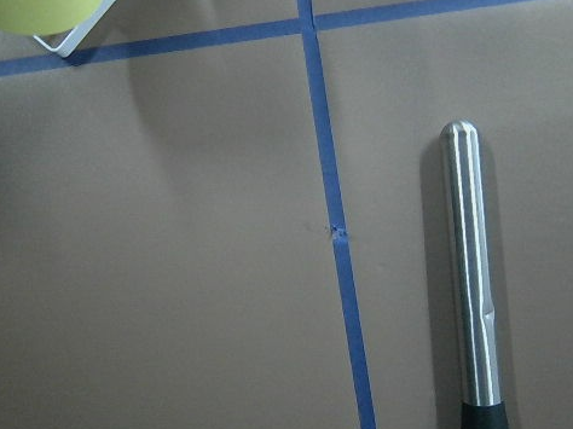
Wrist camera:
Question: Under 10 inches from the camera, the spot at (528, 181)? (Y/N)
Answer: N

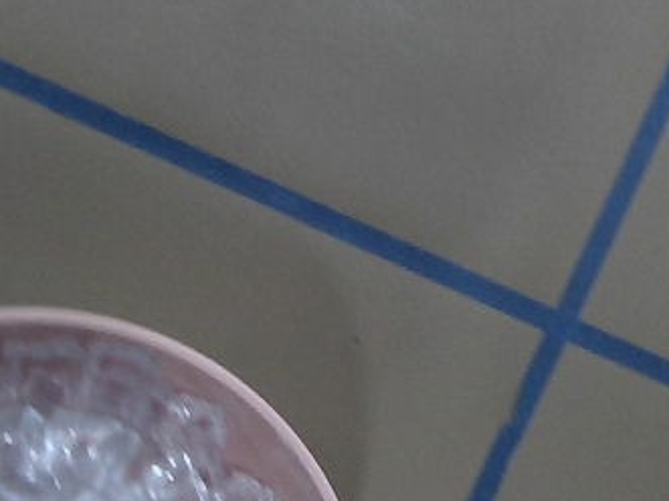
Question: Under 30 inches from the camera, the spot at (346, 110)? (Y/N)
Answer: Y

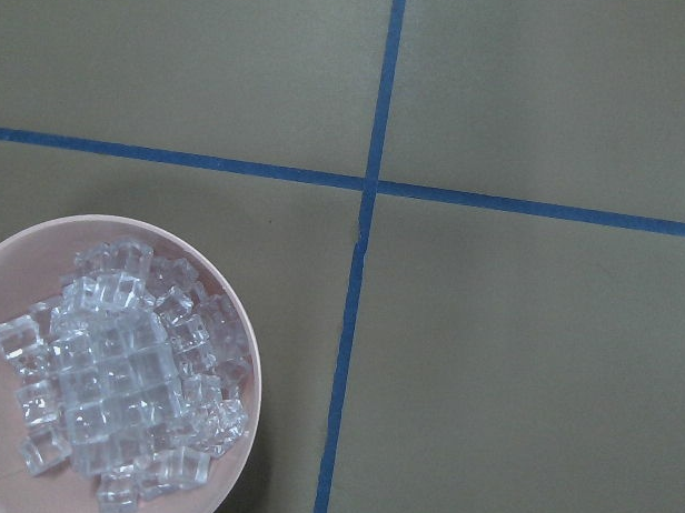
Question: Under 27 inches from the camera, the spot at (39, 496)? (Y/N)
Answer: Y

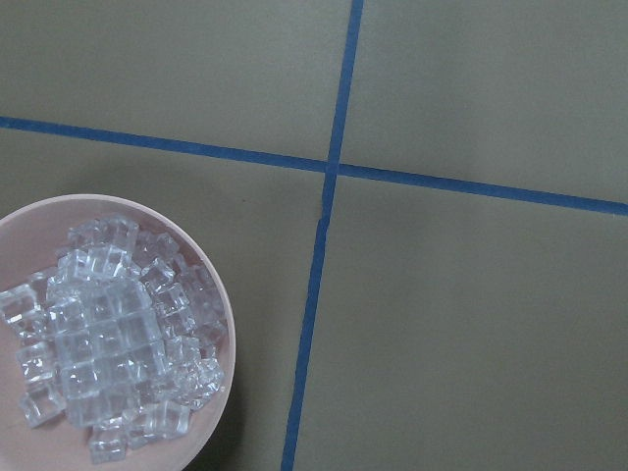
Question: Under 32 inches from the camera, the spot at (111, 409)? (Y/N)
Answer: Y

